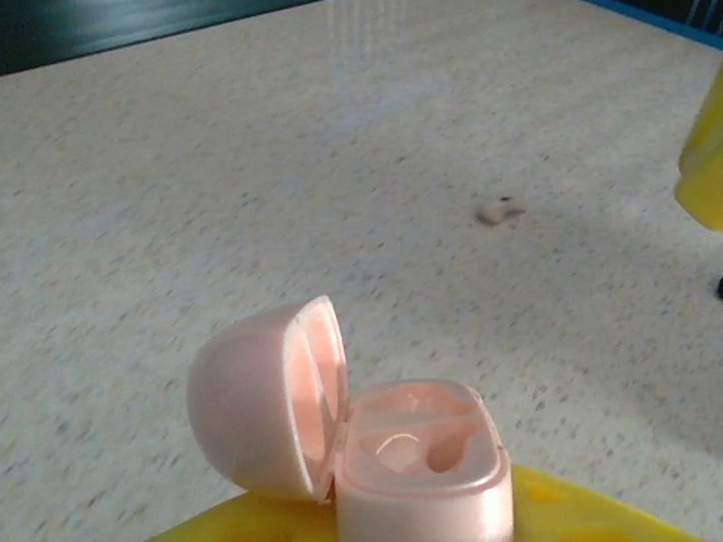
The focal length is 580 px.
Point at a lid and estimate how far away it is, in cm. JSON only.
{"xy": [268, 378], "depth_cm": 6.0}
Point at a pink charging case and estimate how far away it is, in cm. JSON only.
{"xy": [411, 457], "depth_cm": 7.1}
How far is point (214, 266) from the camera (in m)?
0.313
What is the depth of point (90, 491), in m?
0.220
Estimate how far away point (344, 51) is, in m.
0.524
